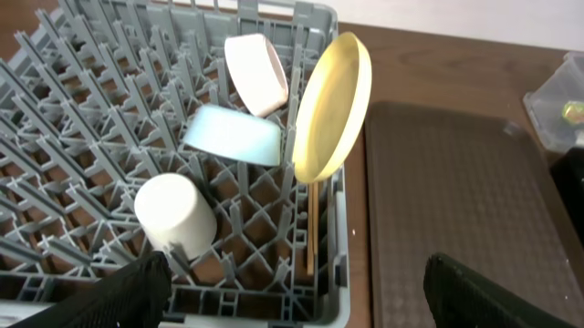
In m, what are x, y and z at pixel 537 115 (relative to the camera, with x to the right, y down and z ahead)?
(0.452, -0.092, 0.547)

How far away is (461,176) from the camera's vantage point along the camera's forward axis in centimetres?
46.2

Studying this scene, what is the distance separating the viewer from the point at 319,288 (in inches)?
13.40

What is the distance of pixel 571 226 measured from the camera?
424 millimetres

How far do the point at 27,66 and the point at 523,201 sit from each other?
803 millimetres

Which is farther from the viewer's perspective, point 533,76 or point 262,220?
point 533,76

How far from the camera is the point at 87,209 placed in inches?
12.56

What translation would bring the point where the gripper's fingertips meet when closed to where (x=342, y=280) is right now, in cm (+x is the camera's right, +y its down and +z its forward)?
(4.7, 7.7, 18.6)

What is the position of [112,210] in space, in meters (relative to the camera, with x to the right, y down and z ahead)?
(-0.229, 0.058, 0.370)

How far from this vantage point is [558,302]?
0.374m

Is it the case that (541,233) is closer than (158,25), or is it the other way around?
(541,233)

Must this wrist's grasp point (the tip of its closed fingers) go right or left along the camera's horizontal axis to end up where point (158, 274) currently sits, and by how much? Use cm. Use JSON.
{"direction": "left", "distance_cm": 4.2}

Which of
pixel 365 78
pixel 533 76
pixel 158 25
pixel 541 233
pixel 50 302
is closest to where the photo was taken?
pixel 365 78

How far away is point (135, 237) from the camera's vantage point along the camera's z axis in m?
0.358

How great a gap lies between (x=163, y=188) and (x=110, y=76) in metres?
0.312

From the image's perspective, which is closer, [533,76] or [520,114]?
[520,114]

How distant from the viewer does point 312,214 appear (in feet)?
1.241

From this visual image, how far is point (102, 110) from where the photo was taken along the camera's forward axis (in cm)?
42.8

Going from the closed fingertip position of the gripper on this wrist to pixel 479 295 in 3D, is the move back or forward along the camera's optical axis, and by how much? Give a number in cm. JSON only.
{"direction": "back", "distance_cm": 2.8}

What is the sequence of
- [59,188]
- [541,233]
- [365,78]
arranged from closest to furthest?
1. [365,78]
2. [59,188]
3. [541,233]

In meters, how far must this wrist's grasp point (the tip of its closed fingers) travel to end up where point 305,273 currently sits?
0.278

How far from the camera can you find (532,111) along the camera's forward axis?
55.3 cm

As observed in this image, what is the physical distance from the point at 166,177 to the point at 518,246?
1.528 ft

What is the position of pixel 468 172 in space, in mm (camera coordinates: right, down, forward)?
(277, 13, 468)

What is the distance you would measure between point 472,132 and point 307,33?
0.341m

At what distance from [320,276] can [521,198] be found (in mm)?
346

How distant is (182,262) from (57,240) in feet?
0.376
